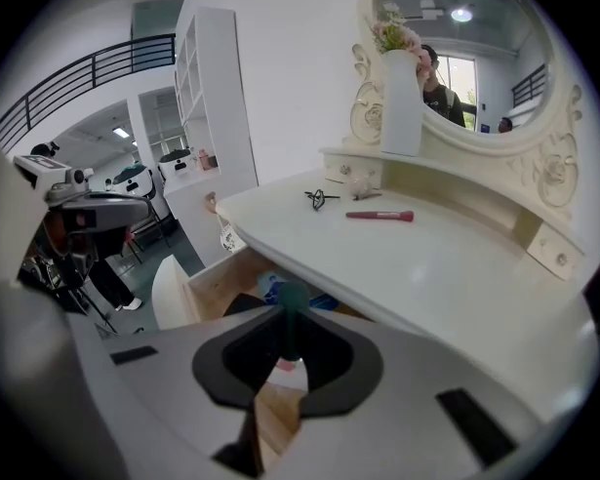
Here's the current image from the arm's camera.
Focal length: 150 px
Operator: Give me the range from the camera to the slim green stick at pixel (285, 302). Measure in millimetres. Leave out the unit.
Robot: 116
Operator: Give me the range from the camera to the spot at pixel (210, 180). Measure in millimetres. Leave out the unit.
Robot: 766
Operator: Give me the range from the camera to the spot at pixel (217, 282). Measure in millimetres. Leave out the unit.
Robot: 263
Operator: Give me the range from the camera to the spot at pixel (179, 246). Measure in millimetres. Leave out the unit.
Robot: 1496
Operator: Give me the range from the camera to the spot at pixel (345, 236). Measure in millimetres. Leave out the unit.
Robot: 199
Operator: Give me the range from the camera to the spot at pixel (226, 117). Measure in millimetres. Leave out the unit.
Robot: 654
